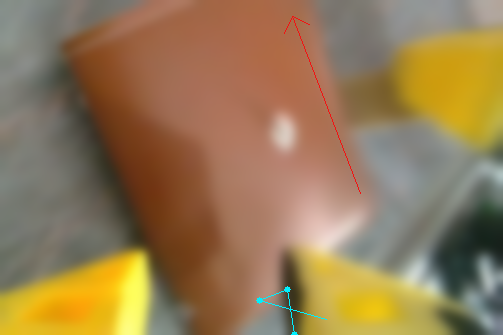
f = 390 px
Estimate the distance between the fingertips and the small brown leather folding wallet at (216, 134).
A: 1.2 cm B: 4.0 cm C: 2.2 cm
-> B: 4.0 cm
